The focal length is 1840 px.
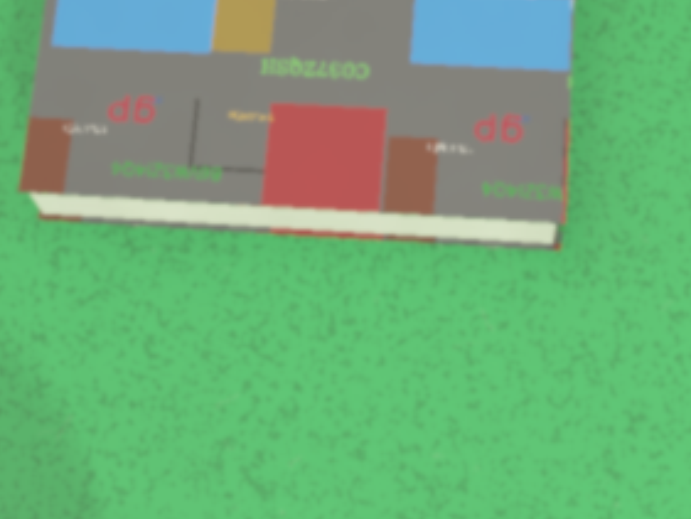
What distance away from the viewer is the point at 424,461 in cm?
55.6

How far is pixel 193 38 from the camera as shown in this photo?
568 millimetres

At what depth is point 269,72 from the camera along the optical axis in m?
0.563

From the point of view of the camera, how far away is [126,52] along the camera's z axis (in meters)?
0.568

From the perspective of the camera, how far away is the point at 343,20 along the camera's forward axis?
56.7cm

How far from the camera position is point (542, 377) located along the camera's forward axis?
1.840ft

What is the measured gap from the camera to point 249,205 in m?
0.552
